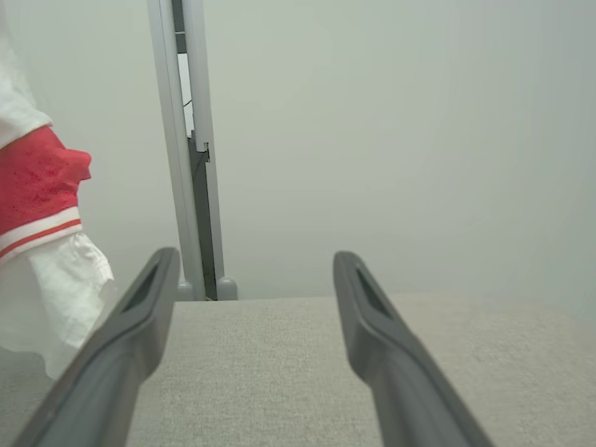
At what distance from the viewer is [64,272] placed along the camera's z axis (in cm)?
23.2

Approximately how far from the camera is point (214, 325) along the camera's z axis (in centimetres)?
38.1

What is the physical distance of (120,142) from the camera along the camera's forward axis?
2.099 ft

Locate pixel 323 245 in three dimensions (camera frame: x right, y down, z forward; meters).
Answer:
(0.045, 0.040, 0.732)

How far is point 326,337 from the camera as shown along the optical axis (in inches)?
14.10

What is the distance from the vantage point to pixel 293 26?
613 millimetres

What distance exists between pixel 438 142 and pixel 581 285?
0.409 meters

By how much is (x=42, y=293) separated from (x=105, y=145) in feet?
1.574

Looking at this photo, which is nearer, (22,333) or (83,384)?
(83,384)

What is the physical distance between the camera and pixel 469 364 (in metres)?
0.329

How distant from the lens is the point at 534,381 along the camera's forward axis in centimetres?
31.1

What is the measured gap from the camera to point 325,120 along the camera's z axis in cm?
66.0

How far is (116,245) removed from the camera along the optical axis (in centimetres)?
69.5

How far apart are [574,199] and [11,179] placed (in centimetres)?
82.6

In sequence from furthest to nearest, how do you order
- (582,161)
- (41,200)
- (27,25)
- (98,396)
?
1. (582,161)
2. (27,25)
3. (41,200)
4. (98,396)

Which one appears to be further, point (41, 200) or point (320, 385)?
point (320, 385)

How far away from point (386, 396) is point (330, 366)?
0.258 m

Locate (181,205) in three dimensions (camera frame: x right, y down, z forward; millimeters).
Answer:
(-210, -32, 685)

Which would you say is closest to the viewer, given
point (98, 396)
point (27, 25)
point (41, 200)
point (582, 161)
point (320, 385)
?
point (98, 396)

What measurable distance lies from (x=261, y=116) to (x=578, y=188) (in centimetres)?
56.1

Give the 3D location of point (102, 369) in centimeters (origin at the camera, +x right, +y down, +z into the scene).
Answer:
(-3.5, 2.7, 6.7)

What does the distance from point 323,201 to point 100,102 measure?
408 mm

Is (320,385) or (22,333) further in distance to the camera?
(320,385)
